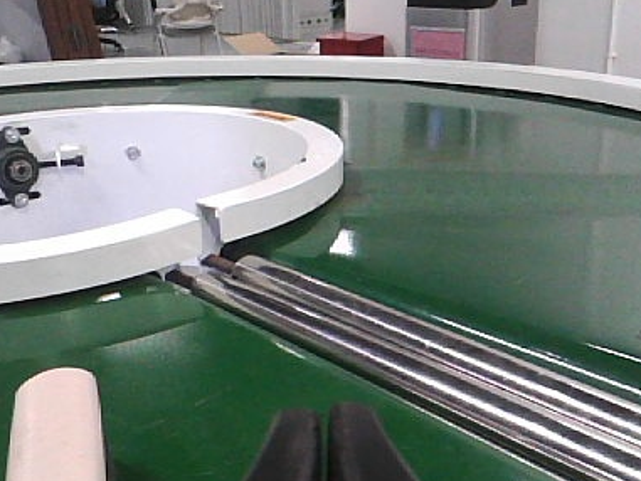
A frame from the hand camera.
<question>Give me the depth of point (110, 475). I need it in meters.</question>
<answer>About 0.358 m.</answer>
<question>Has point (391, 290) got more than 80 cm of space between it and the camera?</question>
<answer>No</answer>
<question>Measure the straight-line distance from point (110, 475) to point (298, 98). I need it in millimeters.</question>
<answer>1156 mm or so.</answer>
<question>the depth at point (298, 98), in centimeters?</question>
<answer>Close to 145.8 cm.</answer>
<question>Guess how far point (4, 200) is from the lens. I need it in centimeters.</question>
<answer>Looks like 112.1 cm.</answer>
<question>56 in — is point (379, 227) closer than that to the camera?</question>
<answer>Yes</answer>
